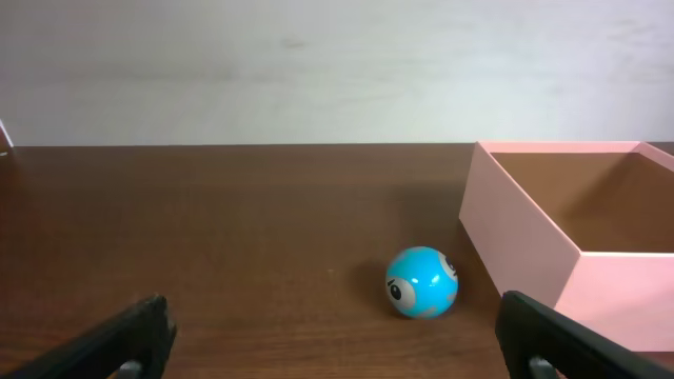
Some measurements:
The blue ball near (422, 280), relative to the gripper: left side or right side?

right

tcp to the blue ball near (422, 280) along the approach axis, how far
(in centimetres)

about 13.6 centimetres

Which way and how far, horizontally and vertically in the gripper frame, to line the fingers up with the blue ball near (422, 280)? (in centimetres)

right: 6.6 centimetres, down: 10.7 centimetres

